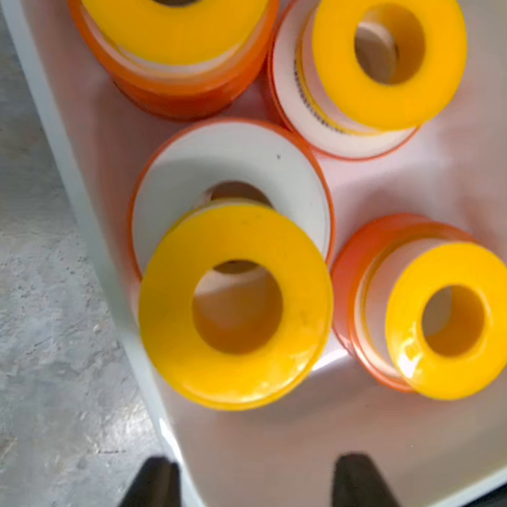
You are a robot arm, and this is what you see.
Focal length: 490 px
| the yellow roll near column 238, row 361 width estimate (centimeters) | 6 |
